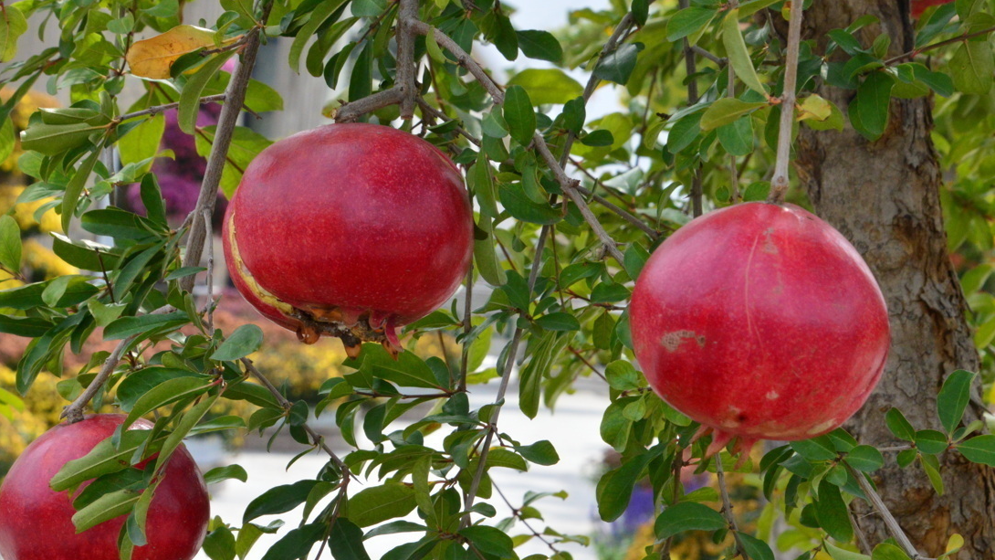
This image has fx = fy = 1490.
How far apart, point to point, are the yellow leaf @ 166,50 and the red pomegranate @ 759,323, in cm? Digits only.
28.7
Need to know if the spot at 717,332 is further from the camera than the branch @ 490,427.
no
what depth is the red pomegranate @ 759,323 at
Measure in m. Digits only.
0.479
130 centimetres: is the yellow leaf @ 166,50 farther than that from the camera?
no
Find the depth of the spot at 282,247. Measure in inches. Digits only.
22.0
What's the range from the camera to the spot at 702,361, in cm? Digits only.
48.6
